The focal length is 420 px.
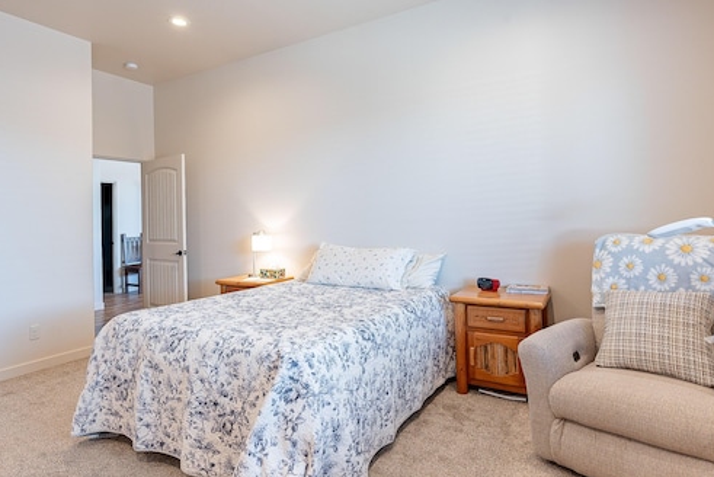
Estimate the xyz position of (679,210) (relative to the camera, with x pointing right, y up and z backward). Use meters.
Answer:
(1.92, 0.17, -2.66)

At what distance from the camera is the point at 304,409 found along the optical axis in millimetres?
1573

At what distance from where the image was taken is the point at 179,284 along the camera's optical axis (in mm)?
4493

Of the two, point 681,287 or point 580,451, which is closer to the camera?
point 580,451

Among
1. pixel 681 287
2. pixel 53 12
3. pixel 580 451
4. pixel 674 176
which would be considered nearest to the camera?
pixel 580 451

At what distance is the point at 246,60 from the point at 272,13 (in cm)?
100

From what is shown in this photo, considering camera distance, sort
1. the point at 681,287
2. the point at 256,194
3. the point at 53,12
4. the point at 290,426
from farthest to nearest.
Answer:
the point at 256,194 → the point at 53,12 → the point at 681,287 → the point at 290,426

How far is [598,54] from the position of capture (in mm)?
2855

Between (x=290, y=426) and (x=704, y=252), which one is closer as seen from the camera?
(x=290, y=426)

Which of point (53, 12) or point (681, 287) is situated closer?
point (681, 287)

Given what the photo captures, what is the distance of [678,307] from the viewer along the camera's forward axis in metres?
2.05

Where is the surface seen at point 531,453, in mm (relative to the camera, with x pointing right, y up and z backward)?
(846, -1052, -2128)

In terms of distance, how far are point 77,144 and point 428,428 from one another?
12.0ft

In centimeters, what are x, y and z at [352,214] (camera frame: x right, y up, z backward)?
(-5, 21, -372)

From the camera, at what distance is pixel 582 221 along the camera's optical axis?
291cm

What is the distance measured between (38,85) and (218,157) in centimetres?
166

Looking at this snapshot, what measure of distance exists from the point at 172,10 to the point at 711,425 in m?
3.97

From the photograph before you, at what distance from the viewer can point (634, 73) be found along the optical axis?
109 inches

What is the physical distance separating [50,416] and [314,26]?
11.4ft

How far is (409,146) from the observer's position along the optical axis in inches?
136

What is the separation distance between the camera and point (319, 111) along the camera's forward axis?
3861 mm

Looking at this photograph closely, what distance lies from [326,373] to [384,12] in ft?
9.75

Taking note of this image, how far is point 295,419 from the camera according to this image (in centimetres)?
157
